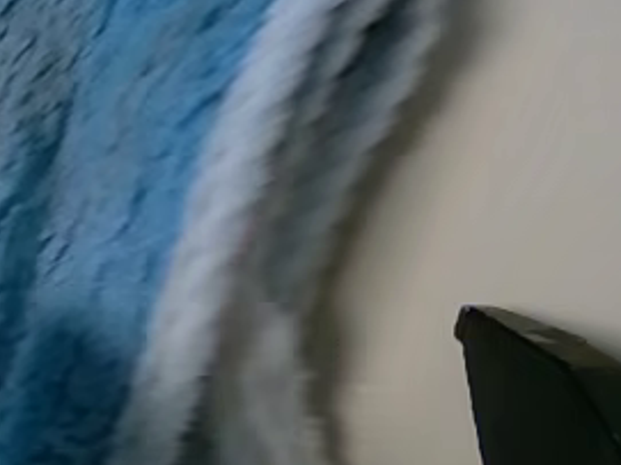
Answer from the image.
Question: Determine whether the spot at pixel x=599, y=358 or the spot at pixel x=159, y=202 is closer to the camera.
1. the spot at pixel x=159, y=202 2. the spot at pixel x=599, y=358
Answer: 2

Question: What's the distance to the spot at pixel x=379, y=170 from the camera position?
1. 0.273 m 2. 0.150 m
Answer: 2

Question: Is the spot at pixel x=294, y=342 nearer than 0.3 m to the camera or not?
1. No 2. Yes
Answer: 2

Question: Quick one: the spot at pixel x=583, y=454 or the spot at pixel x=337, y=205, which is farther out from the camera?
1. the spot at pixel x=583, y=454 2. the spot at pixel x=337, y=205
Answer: 2

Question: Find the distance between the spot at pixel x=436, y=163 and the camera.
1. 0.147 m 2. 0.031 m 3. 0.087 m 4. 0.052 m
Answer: 1

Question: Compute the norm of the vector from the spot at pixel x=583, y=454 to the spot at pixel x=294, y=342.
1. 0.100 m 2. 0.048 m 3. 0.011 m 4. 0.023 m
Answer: 2

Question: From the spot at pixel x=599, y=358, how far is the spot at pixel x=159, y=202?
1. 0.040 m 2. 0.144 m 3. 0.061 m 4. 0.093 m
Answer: 3

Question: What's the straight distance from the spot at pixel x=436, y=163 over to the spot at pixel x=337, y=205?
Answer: 0.018 m

